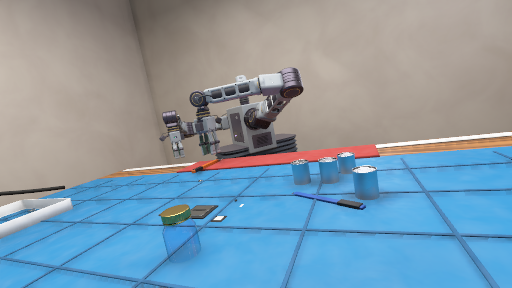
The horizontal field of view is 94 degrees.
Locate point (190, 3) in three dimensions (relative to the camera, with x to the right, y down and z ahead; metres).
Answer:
(-0.658, -1.412, 2.398)

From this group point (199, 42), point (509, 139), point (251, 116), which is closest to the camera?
point (509, 139)

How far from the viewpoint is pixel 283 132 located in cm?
229.7

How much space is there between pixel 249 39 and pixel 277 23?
0.29m

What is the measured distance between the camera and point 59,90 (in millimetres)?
1940

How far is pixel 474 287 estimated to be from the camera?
0.23 metres

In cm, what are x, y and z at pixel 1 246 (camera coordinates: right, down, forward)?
(-59.5, 24.0, 55.8)

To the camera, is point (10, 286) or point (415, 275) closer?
point (415, 275)

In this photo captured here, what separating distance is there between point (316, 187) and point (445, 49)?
185.5cm

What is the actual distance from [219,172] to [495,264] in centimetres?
75.7

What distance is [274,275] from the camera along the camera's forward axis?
29.8 cm

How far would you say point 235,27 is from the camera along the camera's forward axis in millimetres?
2273

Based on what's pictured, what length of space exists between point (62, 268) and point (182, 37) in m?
2.53

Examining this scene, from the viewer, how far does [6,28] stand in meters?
1.68

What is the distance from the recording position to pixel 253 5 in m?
2.17

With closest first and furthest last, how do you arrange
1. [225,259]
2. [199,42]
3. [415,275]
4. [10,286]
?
[415,275]
[225,259]
[10,286]
[199,42]

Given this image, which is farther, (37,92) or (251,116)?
(37,92)

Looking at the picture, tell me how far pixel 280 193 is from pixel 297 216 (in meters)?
0.14

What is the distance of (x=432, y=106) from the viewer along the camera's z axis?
1.82 metres

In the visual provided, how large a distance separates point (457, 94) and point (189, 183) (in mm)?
2001

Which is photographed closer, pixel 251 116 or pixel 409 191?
pixel 409 191

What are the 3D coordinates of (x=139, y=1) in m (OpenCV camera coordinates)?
(-1.279, -1.565, 2.620)

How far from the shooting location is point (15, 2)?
1742 millimetres
